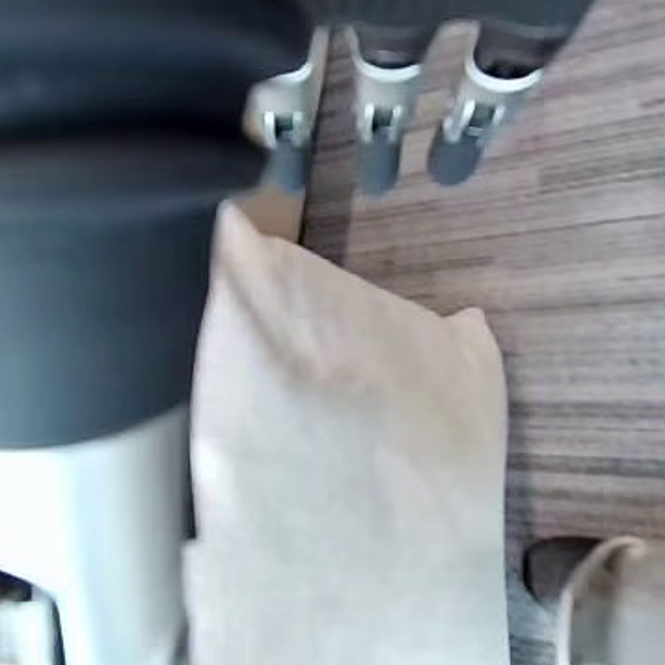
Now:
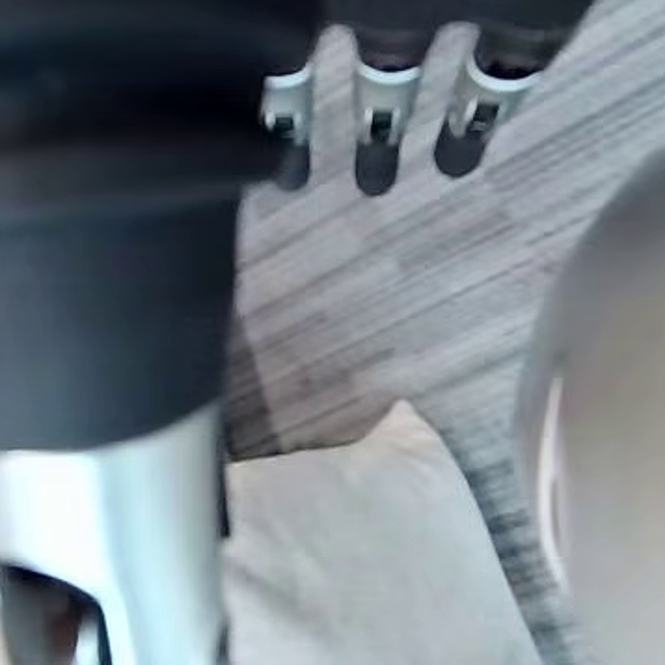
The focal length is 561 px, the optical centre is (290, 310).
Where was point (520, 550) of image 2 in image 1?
[533, 484]
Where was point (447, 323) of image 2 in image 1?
[560, 248]
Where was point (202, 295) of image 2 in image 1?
on the gripper
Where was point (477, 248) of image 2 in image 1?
[628, 182]
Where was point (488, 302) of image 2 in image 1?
[614, 239]
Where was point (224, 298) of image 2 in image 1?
on the gripper
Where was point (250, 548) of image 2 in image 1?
[256, 287]
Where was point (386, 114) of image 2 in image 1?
on the gripper
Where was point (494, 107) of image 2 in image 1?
on the gripper
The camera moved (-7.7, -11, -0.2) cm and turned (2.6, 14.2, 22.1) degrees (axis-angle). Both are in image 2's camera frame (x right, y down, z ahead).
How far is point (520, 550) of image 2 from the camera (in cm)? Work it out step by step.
In image 1: (533, 484)
Lens distortion: small
Without the rotation = (533, 484) rotated by (-2.6, -14.2, -22.1) degrees = (433, 424)
Shift in y = 424 - 550 = -126 px
Pixels from centre = 424 - 310 = 114 px
Depth = (focal length * move down - pixels from centre * move ahead) / shift = (561 * (-11) - 114 * (-0.2)) / (-126) = (-6171 - (-22.8)) / (-126) = -6148.2 / (-126) = 48.8 cm
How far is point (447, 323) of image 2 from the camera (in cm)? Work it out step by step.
In image 1: (560, 248)
Lens distortion: small
Without the rotation = (560, 248) rotated by (-2.6, -14.2, -22.1) degrees = (372, 213)
Shift in y = 213 - 323 = -110 px
Pixels from centre = 213 - 310 = -97 px
Depth = (focal length * move down - pixels from centre * move ahead) / shift = (561 * (-11) - (-97) * (-0.2)) / (-110) = (-6171 - 19.4) / (-110) = -6190.4 / (-110) = 56.3 cm
